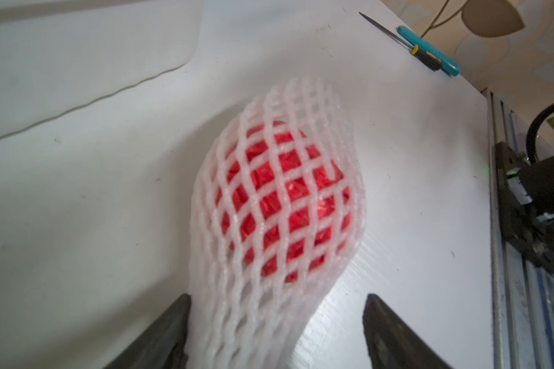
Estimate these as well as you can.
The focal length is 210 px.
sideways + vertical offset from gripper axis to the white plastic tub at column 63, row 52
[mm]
Left 98 mm, then up 96 mm.
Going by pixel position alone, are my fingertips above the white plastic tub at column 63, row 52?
No.
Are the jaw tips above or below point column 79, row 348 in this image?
Above.
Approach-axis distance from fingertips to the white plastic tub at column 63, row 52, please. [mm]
Approx. 48 mm.
